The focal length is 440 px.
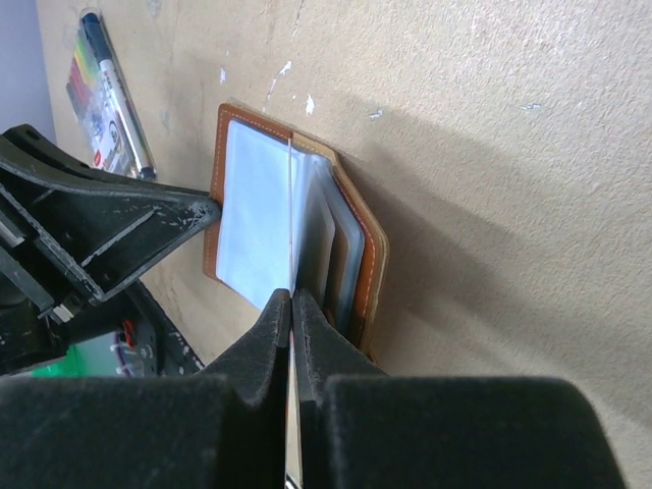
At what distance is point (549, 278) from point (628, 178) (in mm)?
33

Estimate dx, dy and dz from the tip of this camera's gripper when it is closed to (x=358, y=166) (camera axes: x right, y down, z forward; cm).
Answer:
(2.4, -4.8, 2.6)

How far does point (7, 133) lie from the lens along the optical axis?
0.22m

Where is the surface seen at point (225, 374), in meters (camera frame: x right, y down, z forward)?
(-0.018, 0.023, 0.077)

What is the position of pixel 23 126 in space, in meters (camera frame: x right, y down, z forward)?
(-0.169, -0.066, 0.235)

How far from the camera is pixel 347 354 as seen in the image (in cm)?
8.9

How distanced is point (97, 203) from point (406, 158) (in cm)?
16.5

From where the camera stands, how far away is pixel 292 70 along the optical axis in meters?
0.19

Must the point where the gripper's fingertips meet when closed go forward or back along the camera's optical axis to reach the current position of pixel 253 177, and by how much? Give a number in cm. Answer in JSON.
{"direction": "forward", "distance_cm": 6.6}

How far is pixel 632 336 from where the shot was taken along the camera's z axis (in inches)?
4.67

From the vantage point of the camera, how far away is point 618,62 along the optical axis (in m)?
0.11

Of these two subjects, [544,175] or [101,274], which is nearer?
[544,175]

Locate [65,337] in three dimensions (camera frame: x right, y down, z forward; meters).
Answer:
(-0.247, 0.088, 0.400)

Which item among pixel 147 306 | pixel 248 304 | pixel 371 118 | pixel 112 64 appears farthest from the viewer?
pixel 147 306

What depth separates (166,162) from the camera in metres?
0.31

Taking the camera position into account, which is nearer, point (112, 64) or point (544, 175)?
point (544, 175)

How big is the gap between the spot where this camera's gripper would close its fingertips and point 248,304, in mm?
128

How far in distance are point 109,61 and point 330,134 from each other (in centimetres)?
24.6

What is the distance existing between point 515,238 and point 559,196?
0.70 inches

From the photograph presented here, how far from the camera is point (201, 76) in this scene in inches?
9.73

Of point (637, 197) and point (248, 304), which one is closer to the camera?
point (637, 197)

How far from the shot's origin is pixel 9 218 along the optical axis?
20.3cm

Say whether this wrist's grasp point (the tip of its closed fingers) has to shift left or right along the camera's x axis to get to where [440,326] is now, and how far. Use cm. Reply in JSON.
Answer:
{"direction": "right", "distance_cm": 5.3}

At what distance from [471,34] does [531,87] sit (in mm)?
24

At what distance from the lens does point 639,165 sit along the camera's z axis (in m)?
0.11

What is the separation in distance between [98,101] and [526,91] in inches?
13.32

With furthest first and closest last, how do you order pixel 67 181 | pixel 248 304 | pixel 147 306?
pixel 147 306 → pixel 248 304 → pixel 67 181
